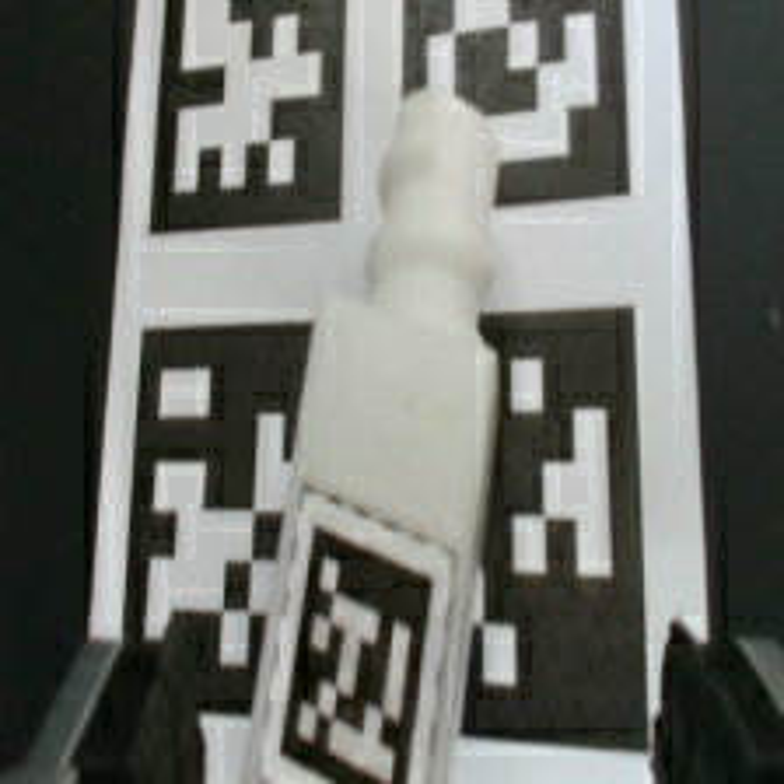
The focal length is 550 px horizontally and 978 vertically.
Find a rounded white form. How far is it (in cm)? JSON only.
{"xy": [432, 257], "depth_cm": 9.3}
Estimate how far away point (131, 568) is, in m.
0.124
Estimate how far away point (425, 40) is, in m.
0.126
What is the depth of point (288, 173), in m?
0.128
